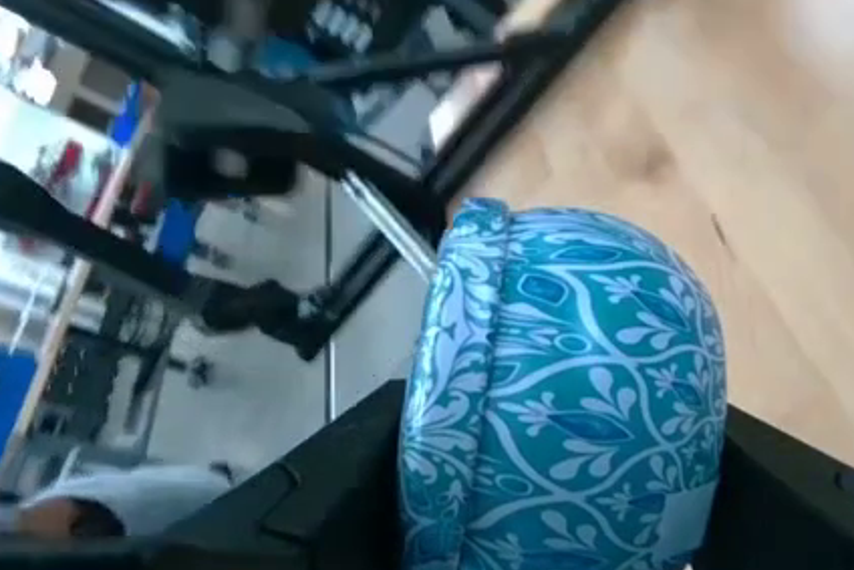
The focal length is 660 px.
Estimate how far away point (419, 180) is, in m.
0.722
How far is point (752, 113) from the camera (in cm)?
41.6
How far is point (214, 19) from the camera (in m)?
0.251
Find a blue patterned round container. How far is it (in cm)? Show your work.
Pixel: (560, 419)
Opposite edges: (401, 407), (724, 443)
Size in pixels = sqrt((724 - 401)^2 + (443 - 407)^2) = 325 px
Real size: about 3.9 cm
Depth = focal length * real size / size in pixels = 660 * 3.9 / 325 = 7.9 cm
